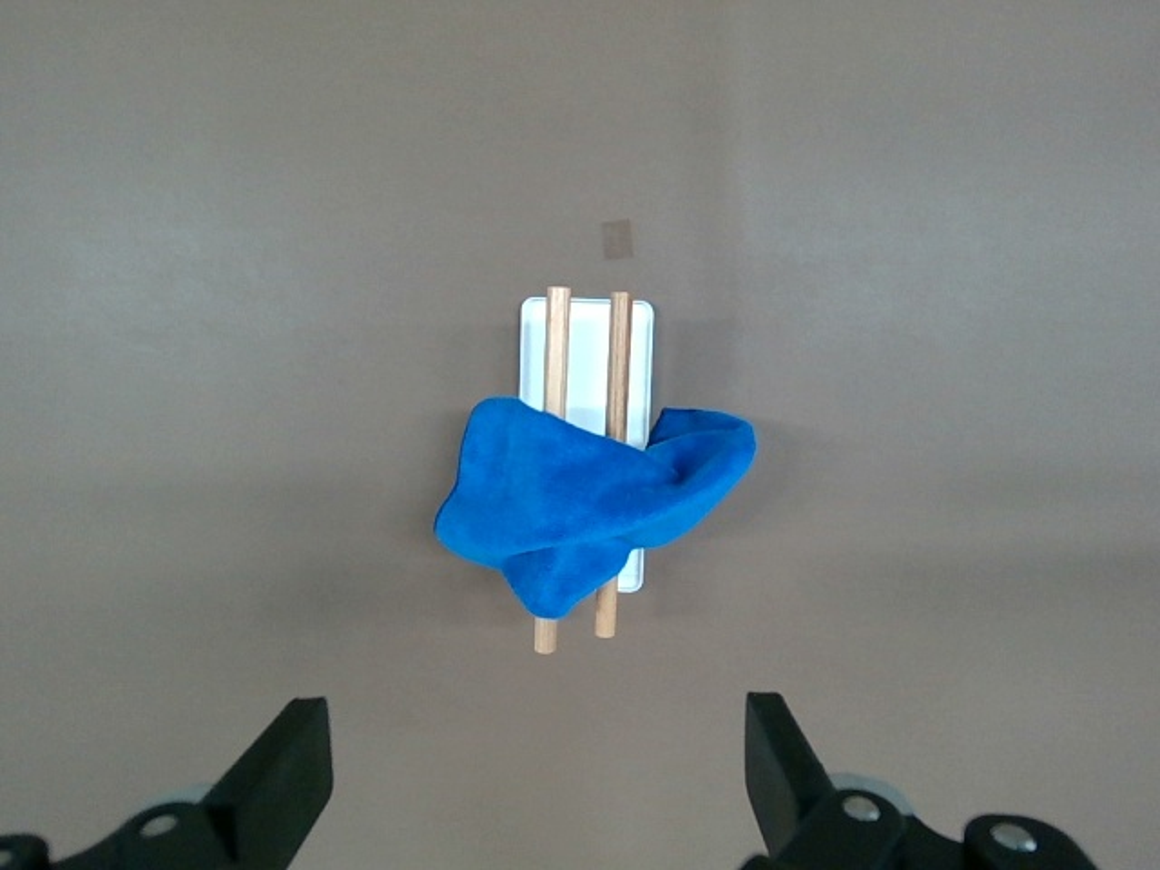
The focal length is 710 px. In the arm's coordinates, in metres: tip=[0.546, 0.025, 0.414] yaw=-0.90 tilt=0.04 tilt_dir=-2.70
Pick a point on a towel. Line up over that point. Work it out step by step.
Towel: pixel (550, 506)
Spot straight below the gripper: (573, 487)
Error right in the picture: about -0.014 m
Error up in the picture: about -0.010 m
Picture right, in the arm's axes = (cos(yaw), sin(yaw)) = (cos(-0.90), sin(-0.90)) = (0.622, -0.783)
Picture up, in the arm's axes = (-sin(yaw), cos(yaw)) = (0.783, 0.622)
Move = error right * picture right + error up * picture up = -0.014 * (0.622, -0.783) + (-0.010) * (0.783, 0.622) = (-0.017, 0.005) m
New position = tip + move = (0.546, 0.025) + (-0.017, 0.005) = (0.529, 0.030) m
Length of the move = sqrt((-0.017)^2 + 0.005^2) = 0.018 m
Lined up to begin with (within 0.02 m)? 0.018 < 0.02, so yes
